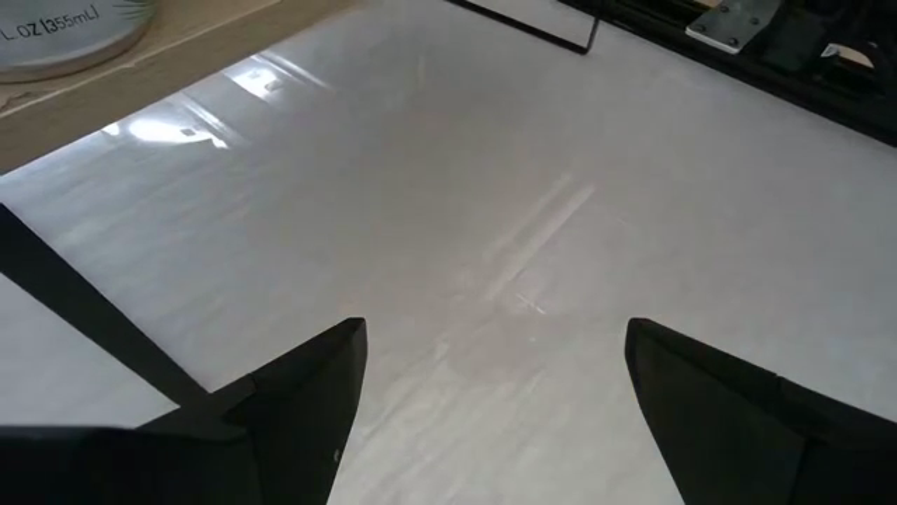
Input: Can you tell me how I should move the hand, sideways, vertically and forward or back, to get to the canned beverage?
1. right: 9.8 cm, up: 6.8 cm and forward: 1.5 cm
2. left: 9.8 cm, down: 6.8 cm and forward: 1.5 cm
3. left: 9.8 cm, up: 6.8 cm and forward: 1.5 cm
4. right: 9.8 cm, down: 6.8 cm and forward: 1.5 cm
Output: 3.
